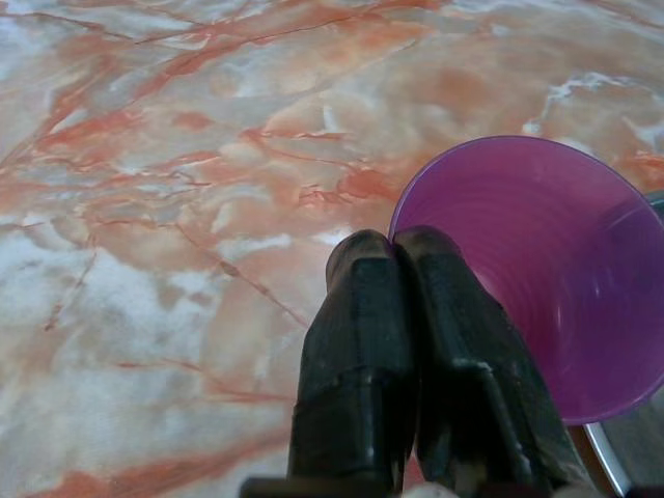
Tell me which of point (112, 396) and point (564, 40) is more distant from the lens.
point (564, 40)
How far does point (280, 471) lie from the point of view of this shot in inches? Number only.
6.0
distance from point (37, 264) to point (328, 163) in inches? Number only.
6.5
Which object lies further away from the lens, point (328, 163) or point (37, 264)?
point (328, 163)
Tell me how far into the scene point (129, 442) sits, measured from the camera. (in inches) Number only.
6.2
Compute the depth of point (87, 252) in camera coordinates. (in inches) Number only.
8.4
